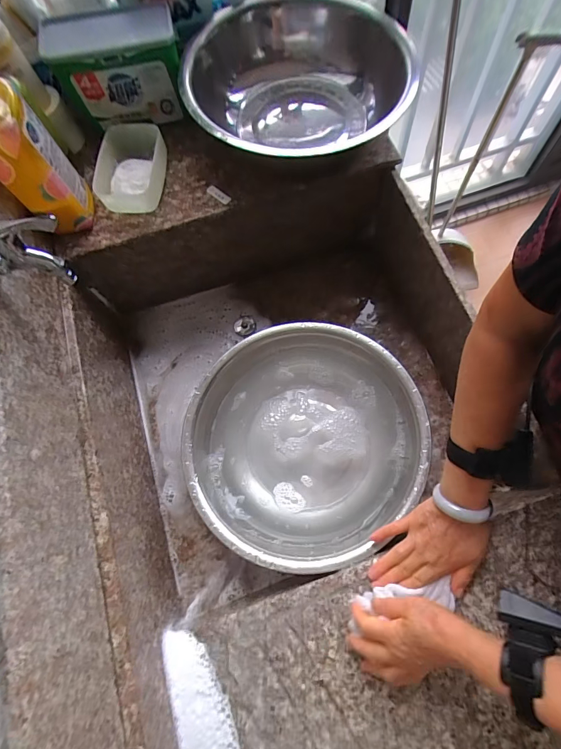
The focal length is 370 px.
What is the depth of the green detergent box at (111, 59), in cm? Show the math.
Edge pixels: (40, 58), (179, 58)
True size ≈ 21.0 cm
Apparent size = 179 − 40 = 139 px
Depth = focal length × true size ÷ apparent size = 370 × 21.0 ÷ 139 = 55.9 cm
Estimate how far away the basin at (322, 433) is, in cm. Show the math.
Edge pixels: (306, 322), (306, 575)
True size ≈ 42.0 cm
Apparent size = 575 − 322 = 253 px
Depth = focal length × true size ÷ apparent size = 370 × 42.0 ÷ 253 = 61.4 cm
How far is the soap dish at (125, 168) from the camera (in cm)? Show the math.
Edge pixels: (129, 123), (129, 214)
True size ≈ 14.1 cm
Apparent size = 214 − 123 = 91 px
Depth = focal length × true size ÷ apparent size = 370 × 14.1 ÷ 91 = 57.3 cm
